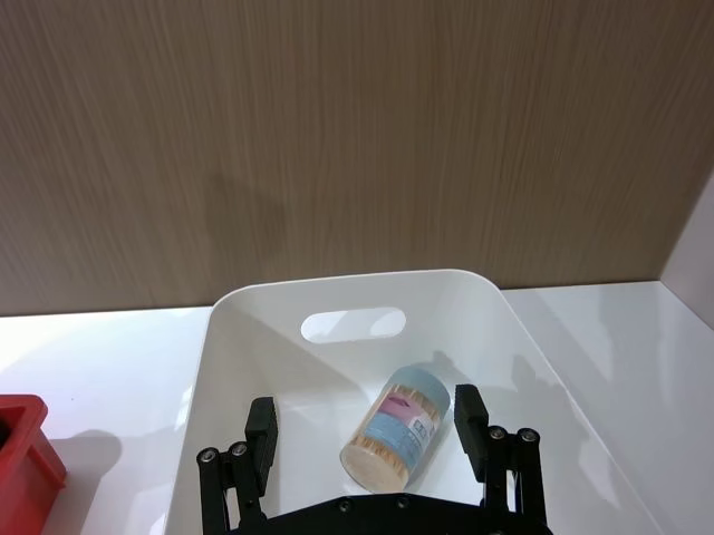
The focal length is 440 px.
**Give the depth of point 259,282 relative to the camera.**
46.3cm or so.

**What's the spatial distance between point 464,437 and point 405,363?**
That's roughly 20.8cm.

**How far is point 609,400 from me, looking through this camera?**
I'd estimate 37.4cm.

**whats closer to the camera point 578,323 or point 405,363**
Point 405,363 is nearer.

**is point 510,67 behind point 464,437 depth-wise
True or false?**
true

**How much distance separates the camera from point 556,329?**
Depth: 44.4cm.

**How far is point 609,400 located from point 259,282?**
They're about 34.6cm apart.

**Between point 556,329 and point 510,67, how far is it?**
roughly 25.5cm

